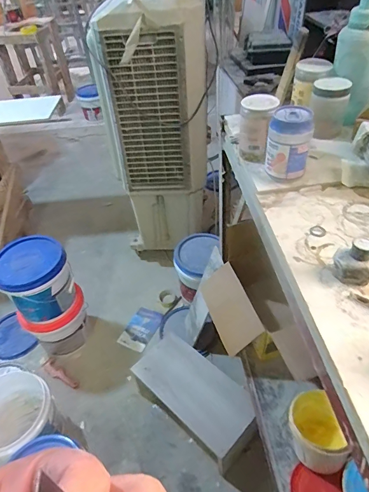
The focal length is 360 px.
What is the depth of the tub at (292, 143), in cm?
70.7
